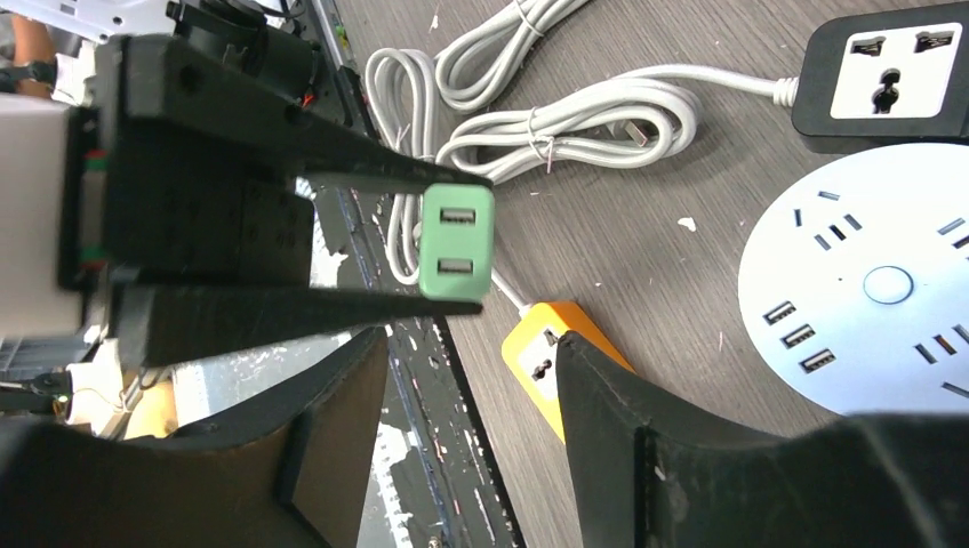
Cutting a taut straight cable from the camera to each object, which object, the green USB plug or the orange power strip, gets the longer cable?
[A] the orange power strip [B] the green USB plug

[A]

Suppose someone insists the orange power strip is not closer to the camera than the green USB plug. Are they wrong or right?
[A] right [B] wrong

[A]

